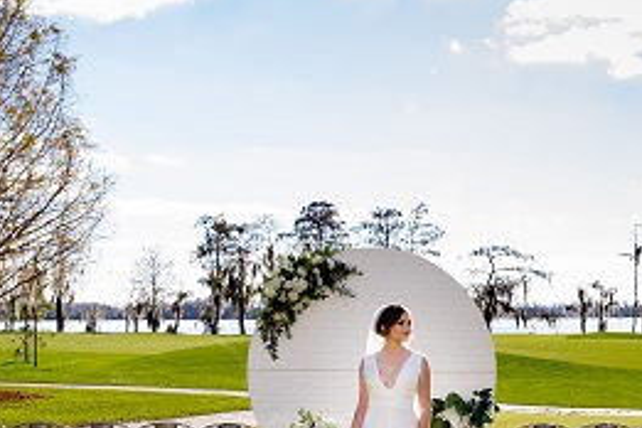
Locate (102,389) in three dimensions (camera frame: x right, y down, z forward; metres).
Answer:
(-6.12, 4.93, 36.20)

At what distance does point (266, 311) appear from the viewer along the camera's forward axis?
1556cm

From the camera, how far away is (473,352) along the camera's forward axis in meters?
15.3

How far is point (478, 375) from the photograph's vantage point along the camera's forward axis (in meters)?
15.2

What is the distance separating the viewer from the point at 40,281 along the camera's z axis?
102 feet

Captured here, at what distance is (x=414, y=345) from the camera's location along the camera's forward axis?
15.1 metres

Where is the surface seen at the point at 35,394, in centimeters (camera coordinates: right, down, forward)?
(-735, 467, 3338)

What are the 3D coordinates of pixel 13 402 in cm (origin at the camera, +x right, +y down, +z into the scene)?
(-739, 453, 3114)

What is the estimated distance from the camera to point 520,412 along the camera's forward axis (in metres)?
30.6

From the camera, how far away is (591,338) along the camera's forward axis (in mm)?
66077

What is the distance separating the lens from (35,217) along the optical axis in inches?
1075

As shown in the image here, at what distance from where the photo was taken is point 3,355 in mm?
62546

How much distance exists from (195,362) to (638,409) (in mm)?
20495
